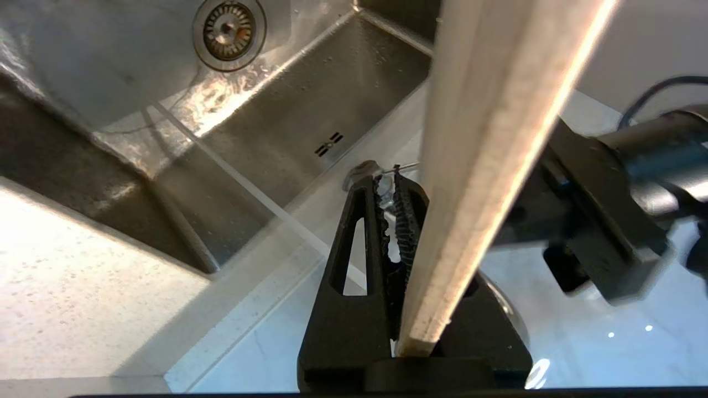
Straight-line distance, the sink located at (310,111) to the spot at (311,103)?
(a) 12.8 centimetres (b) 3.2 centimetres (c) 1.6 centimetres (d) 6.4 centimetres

c

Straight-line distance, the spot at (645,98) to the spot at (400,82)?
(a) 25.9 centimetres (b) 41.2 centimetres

b

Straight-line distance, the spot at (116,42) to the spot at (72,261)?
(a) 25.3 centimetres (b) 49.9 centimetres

a

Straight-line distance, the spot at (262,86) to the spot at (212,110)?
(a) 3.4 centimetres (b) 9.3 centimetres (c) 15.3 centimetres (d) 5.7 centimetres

b

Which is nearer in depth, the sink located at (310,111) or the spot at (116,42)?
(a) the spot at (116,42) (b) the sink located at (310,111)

a

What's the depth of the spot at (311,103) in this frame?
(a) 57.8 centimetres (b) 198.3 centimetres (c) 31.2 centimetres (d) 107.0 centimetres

a

